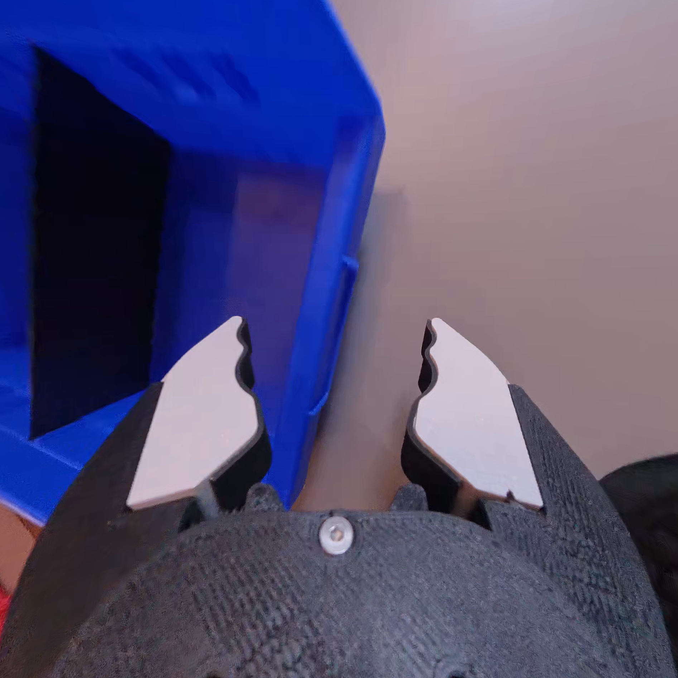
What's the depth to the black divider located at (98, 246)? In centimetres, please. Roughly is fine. 17
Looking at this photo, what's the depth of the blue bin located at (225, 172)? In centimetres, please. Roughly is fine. 19
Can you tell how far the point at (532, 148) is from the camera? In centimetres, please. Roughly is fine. 14
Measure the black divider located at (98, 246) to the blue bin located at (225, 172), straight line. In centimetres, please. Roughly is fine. 9
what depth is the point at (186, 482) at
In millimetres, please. 61
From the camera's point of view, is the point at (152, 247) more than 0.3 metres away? no
